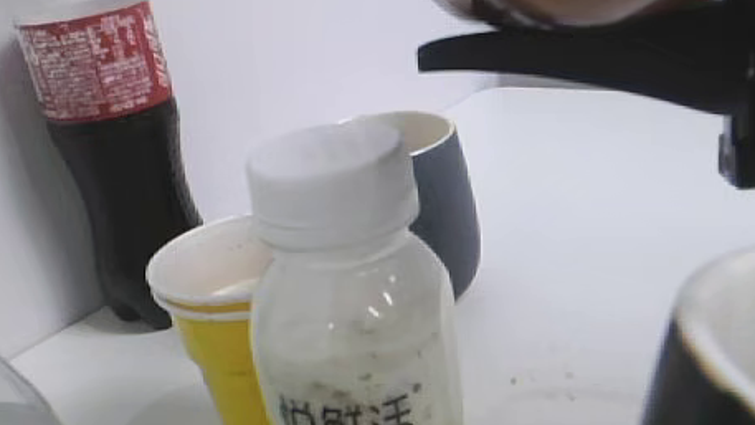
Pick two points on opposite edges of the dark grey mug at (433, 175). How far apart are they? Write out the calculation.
Actual size ≈ 10.2 cm
Edges: (413, 111), (468, 288)
Size in pixels = √((468 - 413)² + (288 - 111)²) = 185 px
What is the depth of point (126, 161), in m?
0.399
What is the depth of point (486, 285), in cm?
42.7
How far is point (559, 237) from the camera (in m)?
0.466
